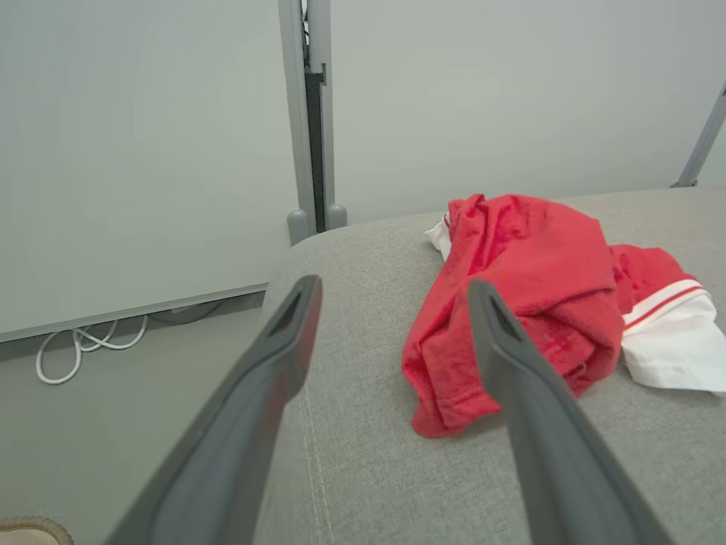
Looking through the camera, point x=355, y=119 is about 67.6 cm away.
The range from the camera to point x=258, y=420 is 7.0 cm.
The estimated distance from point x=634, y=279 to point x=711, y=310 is 6.1 cm.
